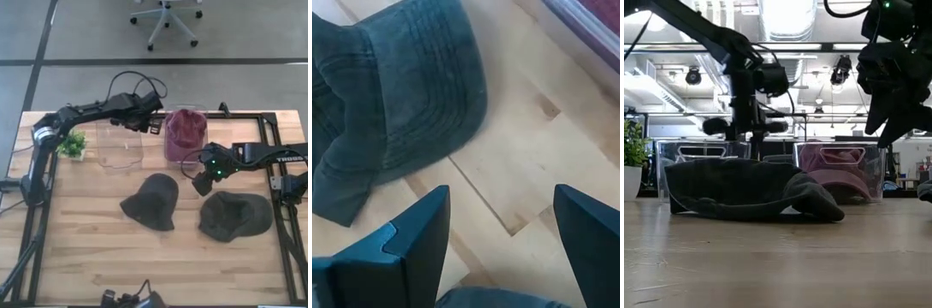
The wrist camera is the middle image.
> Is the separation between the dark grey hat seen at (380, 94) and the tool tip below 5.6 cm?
No.
